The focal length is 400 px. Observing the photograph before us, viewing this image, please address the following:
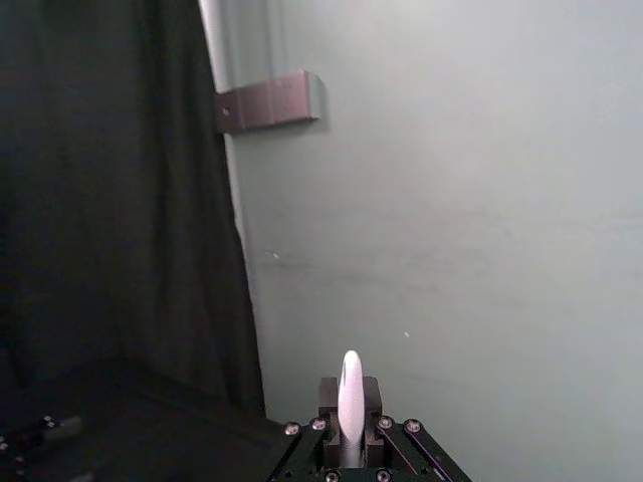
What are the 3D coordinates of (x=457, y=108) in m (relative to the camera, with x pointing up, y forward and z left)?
(0.218, 0.649, -0.225)

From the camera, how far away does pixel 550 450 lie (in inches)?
26.96

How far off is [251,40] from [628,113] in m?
0.695

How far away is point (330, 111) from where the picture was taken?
77.8cm

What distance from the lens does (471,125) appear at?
25.26 inches

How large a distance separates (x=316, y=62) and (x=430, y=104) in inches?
9.73

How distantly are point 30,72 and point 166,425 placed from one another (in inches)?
26.11

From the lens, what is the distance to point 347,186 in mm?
792

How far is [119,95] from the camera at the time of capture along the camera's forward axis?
799mm

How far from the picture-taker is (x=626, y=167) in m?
0.546

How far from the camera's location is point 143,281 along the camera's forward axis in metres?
0.892

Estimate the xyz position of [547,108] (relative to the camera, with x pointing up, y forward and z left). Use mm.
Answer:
(197, 582, -335)

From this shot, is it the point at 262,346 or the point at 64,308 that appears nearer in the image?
the point at 64,308

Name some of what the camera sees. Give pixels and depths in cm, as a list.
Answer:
- spoon [350, 392]: 14.3 cm

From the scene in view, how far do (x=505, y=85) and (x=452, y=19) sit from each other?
0.449ft

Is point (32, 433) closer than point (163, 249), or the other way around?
point (32, 433)

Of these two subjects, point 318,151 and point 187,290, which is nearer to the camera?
point 318,151

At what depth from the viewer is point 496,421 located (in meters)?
0.725
